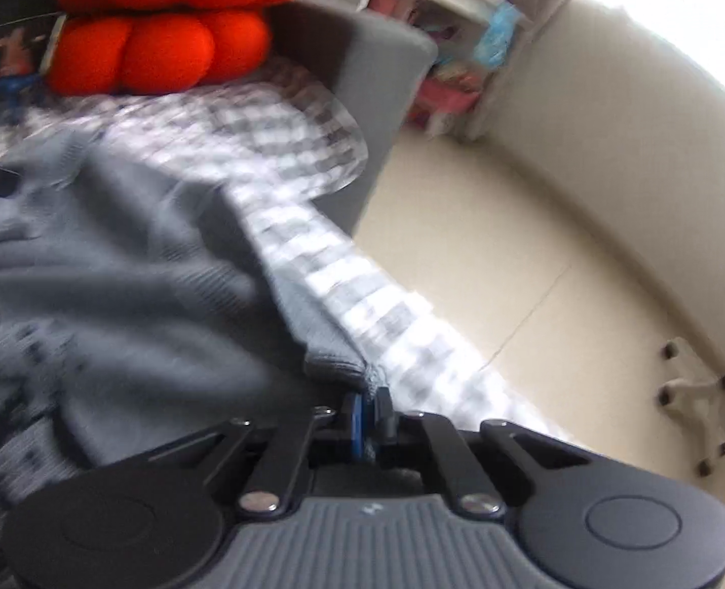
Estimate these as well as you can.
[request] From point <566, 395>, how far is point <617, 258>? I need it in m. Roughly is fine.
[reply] 1.07 m
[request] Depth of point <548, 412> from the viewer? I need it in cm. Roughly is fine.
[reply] 76 cm
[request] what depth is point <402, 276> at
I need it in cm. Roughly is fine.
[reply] 91 cm
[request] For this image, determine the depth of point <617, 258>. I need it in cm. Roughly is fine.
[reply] 149 cm
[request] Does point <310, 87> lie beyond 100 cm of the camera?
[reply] no
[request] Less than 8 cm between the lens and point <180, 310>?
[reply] no
